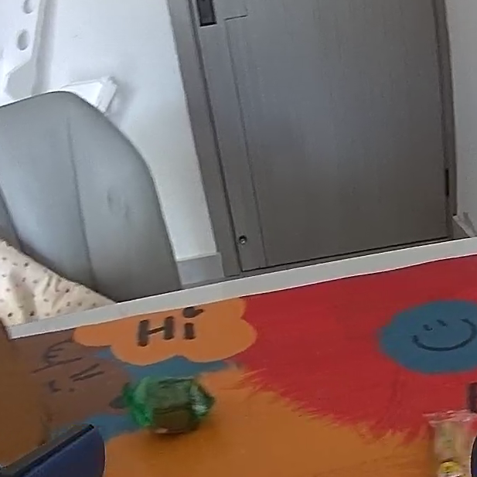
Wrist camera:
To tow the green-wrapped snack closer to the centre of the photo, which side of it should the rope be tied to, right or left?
right
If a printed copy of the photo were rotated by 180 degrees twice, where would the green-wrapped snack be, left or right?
left
